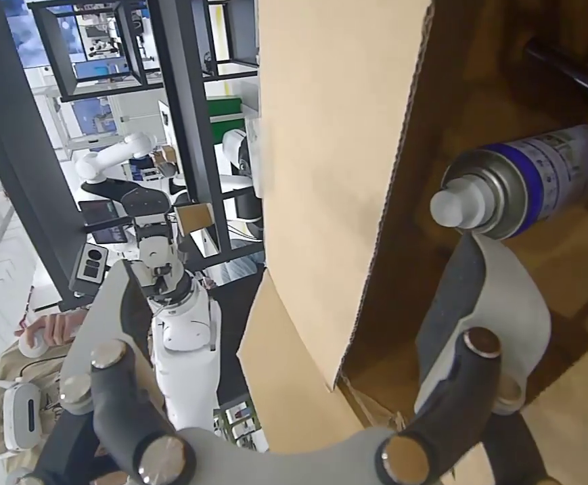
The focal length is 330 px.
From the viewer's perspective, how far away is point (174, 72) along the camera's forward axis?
27.47 inches

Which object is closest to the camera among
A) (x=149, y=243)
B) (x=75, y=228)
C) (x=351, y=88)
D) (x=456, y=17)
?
(x=351, y=88)

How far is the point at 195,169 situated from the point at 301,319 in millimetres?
630

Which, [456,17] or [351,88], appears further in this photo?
[456,17]

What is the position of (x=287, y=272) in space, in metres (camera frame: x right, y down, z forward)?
(-0.005, 0.022, 0.219)

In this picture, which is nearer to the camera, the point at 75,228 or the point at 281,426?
the point at 281,426

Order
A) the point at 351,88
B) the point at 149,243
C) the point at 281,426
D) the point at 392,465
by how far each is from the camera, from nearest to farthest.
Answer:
1. the point at 392,465
2. the point at 351,88
3. the point at 281,426
4. the point at 149,243

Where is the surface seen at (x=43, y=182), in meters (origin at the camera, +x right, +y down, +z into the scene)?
(-0.503, -0.117, 0.641)

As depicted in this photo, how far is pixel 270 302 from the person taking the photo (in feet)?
0.875

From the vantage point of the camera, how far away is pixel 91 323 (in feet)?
0.307

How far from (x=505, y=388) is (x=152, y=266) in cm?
41.6

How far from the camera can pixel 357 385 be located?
197 mm

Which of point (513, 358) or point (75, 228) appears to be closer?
point (513, 358)

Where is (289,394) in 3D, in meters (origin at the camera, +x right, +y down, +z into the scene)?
(-0.004, 0.111, 0.241)

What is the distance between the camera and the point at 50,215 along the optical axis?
629mm

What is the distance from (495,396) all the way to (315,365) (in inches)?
6.18

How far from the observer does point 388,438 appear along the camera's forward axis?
0.197 ft

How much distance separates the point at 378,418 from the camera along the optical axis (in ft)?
0.599

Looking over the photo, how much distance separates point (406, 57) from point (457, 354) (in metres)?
0.072

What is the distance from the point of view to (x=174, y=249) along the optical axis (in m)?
0.439

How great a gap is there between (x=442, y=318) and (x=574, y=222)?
0.560 ft

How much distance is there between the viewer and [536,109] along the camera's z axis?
0.605 ft

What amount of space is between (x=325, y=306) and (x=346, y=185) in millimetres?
77
